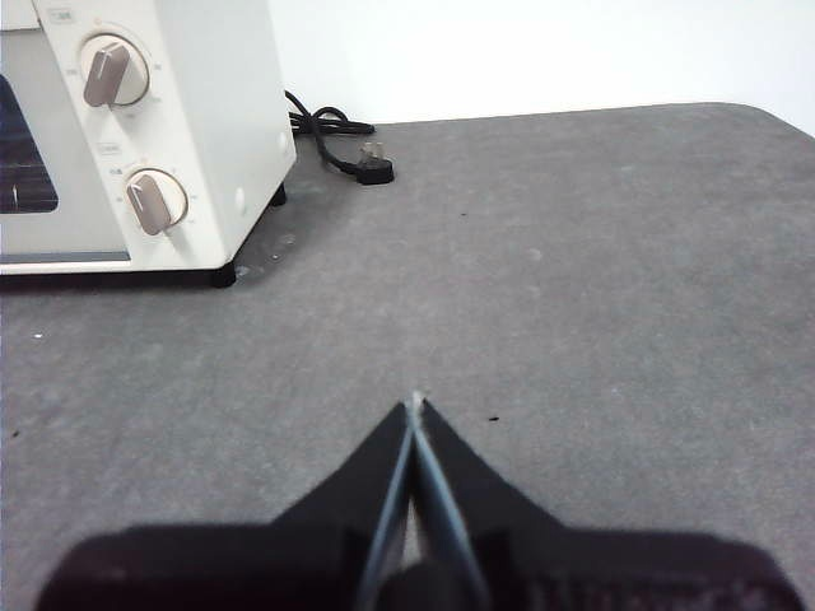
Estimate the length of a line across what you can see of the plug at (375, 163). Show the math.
True span ≈ 3.3 cm
Endpoints: (358, 163), (391, 163)
Span in pixels = 391 - 358 = 33 px
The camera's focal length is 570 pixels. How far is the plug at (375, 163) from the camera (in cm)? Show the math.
Distance from the camera = focal length × true span / span in pixels = 570 × 3.3 / 33 = 57.0 cm
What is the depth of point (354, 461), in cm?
9.8
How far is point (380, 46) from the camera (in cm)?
67.4
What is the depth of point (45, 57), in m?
0.307
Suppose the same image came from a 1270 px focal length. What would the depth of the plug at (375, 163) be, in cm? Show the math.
Distance from the camera = focal length × true span / span in pixels = 1270 × 3.3 / 33 = 127.0 cm
